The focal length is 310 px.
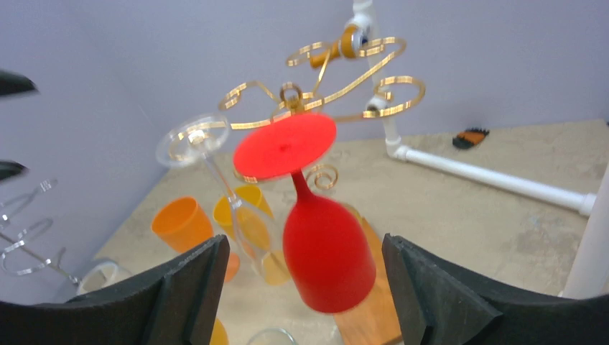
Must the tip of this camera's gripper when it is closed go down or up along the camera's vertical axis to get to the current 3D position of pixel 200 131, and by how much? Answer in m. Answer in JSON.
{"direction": "up", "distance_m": 0.067}

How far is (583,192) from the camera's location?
49.0 cm

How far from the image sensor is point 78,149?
787 mm

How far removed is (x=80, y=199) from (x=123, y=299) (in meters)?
0.906

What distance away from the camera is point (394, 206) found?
1.948ft

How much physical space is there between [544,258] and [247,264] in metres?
0.488

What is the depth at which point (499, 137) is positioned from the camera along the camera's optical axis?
0.638 metres

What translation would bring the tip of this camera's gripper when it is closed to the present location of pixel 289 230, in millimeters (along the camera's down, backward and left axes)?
(19, -114, 15)

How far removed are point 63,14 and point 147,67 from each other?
21.9 centimetres

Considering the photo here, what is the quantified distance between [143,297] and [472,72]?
2.240 ft

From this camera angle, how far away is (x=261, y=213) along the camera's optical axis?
1.118 feet

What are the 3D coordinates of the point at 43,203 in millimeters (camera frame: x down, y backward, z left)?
(61, -715, 620)

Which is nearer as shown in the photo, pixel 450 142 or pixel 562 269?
pixel 562 269

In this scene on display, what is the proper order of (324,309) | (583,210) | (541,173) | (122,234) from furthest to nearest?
1. (122,234)
2. (541,173)
3. (583,210)
4. (324,309)

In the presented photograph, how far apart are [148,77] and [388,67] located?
0.653 meters

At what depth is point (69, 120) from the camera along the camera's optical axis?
30.42 inches

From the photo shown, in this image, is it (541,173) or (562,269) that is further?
(541,173)

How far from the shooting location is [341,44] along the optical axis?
1.454ft

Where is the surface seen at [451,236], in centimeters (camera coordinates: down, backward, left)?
(9.7, -51.0, -23.1)

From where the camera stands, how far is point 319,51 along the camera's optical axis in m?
0.672

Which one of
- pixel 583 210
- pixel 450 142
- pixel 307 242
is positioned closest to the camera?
pixel 307 242

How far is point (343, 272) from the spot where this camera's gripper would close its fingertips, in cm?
12.5

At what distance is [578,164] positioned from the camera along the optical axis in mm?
530

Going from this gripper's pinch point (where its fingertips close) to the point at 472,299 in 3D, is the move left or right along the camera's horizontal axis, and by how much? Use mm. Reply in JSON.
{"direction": "right", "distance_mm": 37}

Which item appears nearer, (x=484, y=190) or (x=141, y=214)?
(x=484, y=190)

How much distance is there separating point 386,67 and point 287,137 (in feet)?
1.658

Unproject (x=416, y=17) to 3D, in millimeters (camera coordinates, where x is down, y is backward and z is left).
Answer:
(-292, -568, -196)
